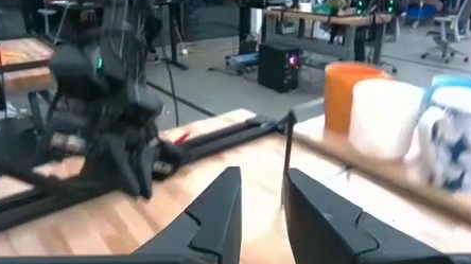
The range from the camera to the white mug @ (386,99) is 43 centimetres.
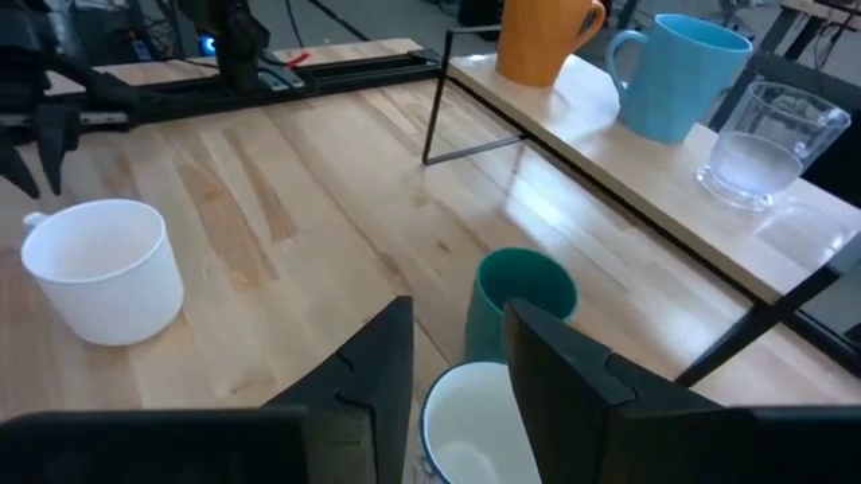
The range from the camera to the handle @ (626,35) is 41 centimetres.
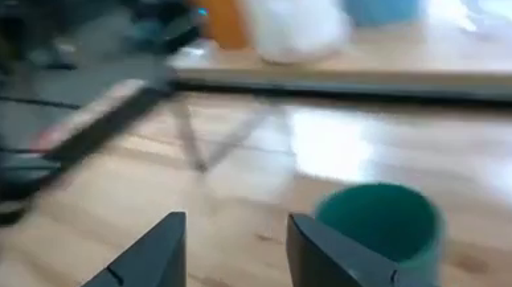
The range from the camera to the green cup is 30 centimetres.
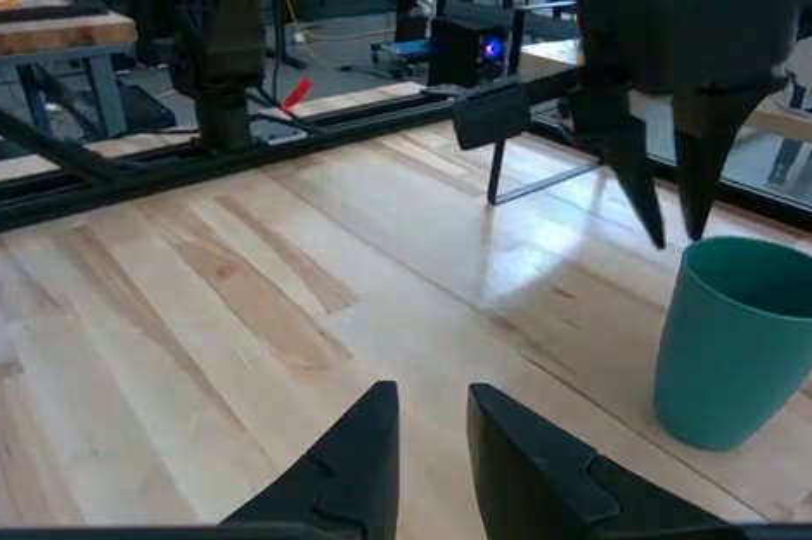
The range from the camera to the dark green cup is 26 centimetres.
